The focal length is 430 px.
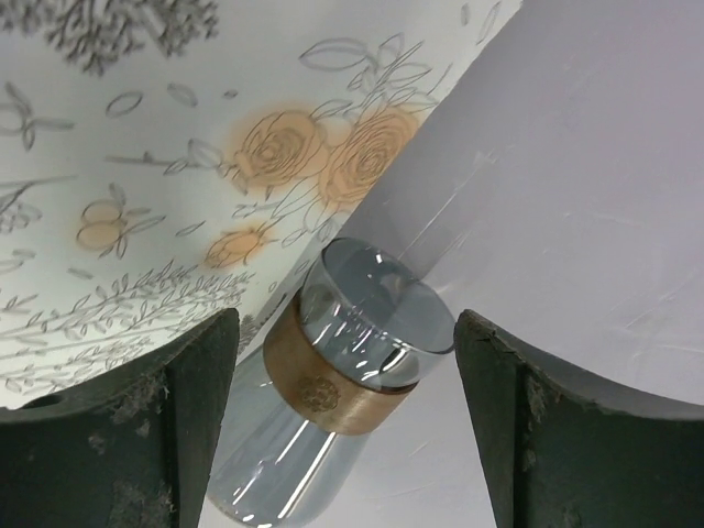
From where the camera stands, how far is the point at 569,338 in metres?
0.189

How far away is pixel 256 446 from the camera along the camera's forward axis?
198 millimetres

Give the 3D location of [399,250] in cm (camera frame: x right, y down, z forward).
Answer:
(2.7, -0.8, 23.7)

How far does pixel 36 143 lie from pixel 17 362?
0.077 m

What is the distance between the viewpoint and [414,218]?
0.758 feet

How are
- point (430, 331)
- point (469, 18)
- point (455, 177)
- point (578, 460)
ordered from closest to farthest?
point (578, 460)
point (469, 18)
point (430, 331)
point (455, 177)

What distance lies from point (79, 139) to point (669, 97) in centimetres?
19.5

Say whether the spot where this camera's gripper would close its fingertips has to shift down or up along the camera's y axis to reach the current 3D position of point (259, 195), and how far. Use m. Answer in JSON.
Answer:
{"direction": "up", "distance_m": 0.039}

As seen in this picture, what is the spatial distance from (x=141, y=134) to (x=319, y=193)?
0.067 meters

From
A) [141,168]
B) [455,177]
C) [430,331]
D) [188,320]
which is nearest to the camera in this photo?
[141,168]

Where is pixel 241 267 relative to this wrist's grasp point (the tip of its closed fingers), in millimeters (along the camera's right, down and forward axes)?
(-38, -17, 8)

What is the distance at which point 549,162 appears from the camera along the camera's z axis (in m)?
0.189

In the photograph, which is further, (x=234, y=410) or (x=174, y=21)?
(x=234, y=410)

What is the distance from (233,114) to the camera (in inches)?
4.13

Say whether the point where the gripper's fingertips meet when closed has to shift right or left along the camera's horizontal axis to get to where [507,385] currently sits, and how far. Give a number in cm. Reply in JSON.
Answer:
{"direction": "right", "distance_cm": 3.8}

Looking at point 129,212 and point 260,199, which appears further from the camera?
point 260,199

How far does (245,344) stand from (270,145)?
4.74 inches

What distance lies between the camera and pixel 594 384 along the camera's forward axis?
0.265ft

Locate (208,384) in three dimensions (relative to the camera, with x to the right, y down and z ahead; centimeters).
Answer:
(-3.8, 3.2, 11.6)

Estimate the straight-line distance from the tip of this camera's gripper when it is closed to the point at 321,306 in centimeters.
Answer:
3.0

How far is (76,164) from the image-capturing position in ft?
0.297

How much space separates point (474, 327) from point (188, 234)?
3.47 inches

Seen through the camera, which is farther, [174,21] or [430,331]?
[430,331]

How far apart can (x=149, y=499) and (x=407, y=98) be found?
0.422ft

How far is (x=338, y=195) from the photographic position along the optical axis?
0.159 meters

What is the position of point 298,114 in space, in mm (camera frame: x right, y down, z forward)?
(-14, -41, 117)

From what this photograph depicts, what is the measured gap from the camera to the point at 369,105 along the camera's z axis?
13.1 cm
